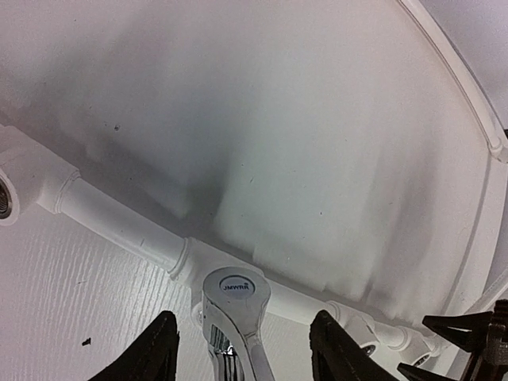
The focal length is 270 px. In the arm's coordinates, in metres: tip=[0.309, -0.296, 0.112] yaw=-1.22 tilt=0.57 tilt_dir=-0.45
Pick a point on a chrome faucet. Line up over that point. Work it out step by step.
Chrome faucet: at (236, 305)
Spot straight below the gripper: (248, 322)
Error right in the image ≈ -0.003 m
Error up in the image ≈ 0.005 m
Image right, in the arm's axes = (cos(yaw), sin(yaw)) = (cos(-1.22), sin(-1.22)) = (0.344, -0.939)
Image up, in the arm's axes = (-sin(yaw), cos(yaw)) = (0.939, 0.344)
Move = error right × image right + error up × image up = -0.003 × (0.344, -0.939) + 0.005 × (0.939, 0.344) = (0.004, 0.005) m
Goal = tip + move = (0.309, -0.296) + (0.004, 0.005) = (0.313, -0.291) m
Distance to move = √(0.004² + 0.005²) = 0.006 m
Lined up already (within 0.02 m)? 0.006 < 0.02, so yes
